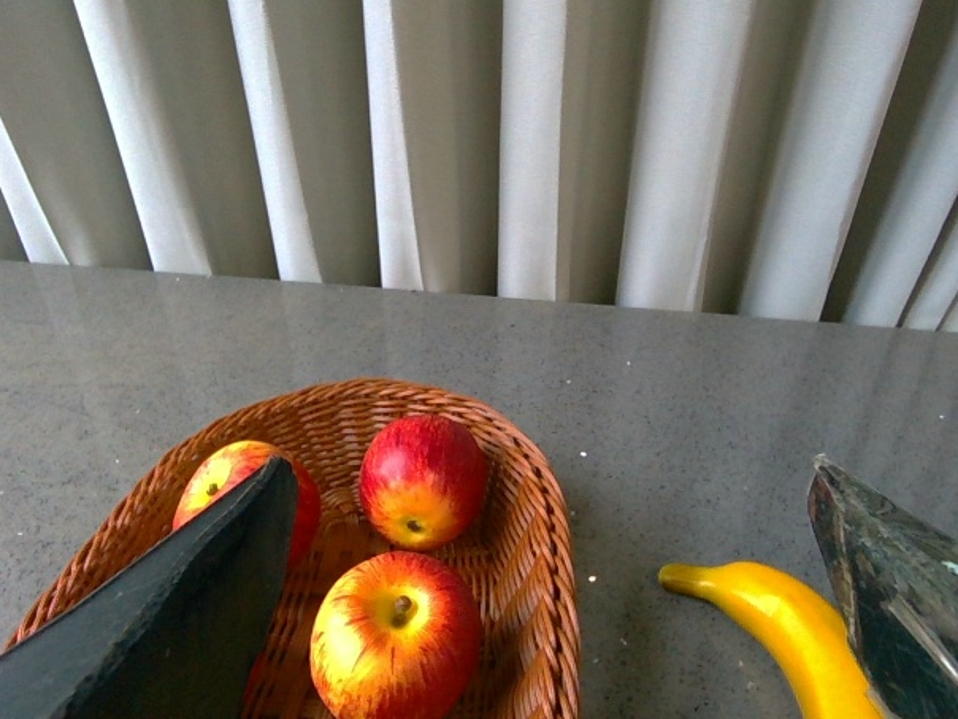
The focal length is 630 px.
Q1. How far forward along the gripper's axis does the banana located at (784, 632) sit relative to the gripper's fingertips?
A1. Around 12.7cm

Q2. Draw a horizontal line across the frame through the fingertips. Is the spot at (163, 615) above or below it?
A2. Below

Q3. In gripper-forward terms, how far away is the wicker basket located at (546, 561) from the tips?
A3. Around 12.9cm

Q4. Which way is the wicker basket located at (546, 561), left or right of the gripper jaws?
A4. Right

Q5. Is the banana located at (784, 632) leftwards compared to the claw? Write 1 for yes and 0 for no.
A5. 0

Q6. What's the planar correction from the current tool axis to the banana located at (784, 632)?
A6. Right: 14.2cm and down: 21.7cm

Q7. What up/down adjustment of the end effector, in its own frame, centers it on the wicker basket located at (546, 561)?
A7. Down: 16.6cm

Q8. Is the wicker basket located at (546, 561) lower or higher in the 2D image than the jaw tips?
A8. Lower

